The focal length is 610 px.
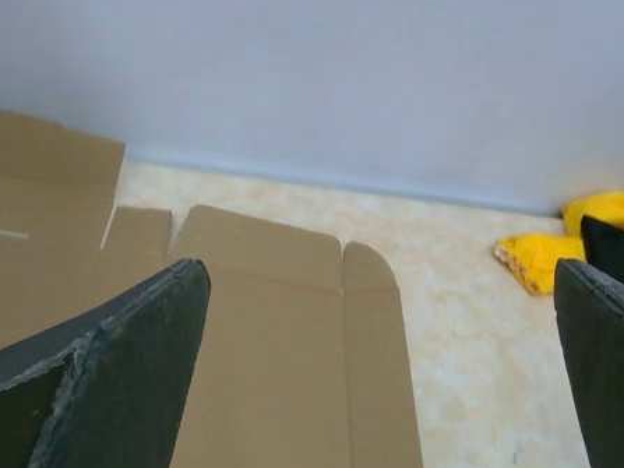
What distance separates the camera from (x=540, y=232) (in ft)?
2.689

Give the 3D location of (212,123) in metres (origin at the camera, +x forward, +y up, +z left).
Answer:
(0.681, 0.124, 0.109)

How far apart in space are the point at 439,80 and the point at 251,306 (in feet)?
1.074

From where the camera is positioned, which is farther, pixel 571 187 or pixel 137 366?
pixel 571 187

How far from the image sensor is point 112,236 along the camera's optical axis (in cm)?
60.0

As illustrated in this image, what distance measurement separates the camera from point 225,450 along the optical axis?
0.494 m

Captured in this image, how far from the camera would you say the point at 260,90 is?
0.655 m

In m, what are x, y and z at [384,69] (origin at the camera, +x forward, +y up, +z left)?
(0.653, 0.182, -0.081)

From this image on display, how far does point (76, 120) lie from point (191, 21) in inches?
6.79

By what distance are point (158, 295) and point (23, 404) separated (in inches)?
1.79

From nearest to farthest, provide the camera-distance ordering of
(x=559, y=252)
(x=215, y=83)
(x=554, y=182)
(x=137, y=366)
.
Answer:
1. (x=137, y=366)
2. (x=215, y=83)
3. (x=559, y=252)
4. (x=554, y=182)

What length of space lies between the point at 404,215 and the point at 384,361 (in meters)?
0.220

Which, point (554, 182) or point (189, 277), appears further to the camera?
point (554, 182)

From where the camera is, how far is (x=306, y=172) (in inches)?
29.45

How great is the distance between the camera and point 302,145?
72.4 cm

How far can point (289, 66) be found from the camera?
2.090ft

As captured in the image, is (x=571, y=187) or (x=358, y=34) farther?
(x=571, y=187)

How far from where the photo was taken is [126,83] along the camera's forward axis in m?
0.629

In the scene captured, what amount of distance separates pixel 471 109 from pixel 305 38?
0.230 m

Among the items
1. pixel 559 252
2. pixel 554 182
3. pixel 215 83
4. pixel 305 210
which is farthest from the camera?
pixel 554 182

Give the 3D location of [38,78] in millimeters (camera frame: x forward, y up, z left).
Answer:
(614, 153, 267)

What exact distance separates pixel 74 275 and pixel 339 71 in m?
0.332

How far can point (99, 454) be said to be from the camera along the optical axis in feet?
0.328
